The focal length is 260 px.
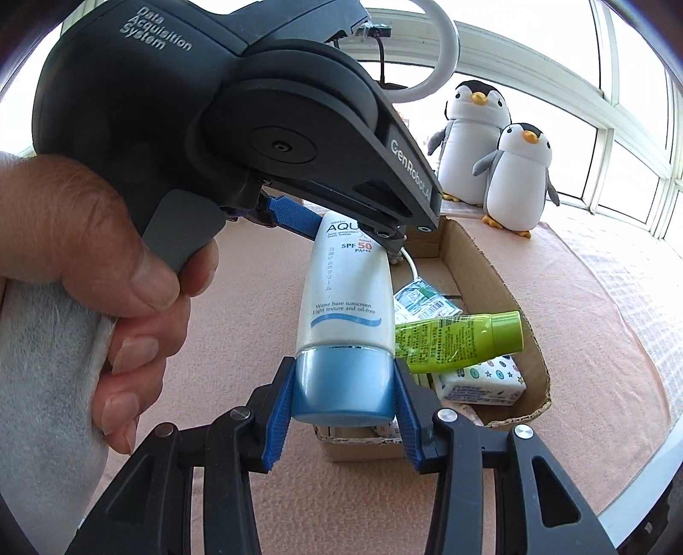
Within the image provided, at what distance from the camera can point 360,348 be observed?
0.104 m

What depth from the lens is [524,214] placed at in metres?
0.365

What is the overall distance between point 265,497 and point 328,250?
6.92 inches

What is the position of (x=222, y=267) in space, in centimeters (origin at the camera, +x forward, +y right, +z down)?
(34.8, -17.3, -4.0)

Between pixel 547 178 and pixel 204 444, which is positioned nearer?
pixel 204 444

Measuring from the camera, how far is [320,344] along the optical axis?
10.7 centimetres

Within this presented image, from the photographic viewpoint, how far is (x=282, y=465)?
0.163 metres

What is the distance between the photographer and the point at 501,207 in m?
0.384

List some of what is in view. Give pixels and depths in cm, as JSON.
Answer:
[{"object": "tissue pack", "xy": [480, 382], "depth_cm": 15.1}, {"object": "green tube", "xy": [461, 340], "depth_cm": 15.4}, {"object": "box", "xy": [492, 275], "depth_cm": 22.7}, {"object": "blue cap", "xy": [344, 384], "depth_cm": 9.5}, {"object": "small sachet", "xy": [421, 301], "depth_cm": 22.1}]

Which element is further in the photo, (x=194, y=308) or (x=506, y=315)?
(x=194, y=308)

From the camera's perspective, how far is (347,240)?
0.136 meters

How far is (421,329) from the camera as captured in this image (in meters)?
0.181

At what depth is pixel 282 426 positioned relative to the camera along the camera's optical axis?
0.083 metres

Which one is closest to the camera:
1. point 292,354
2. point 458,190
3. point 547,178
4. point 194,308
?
point 292,354

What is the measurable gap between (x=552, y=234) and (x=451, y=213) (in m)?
0.240

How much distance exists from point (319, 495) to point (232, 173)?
194 mm

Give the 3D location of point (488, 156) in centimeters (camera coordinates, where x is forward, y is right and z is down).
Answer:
(38.0, 26.8, -25.6)

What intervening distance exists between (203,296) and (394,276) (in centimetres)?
24.2
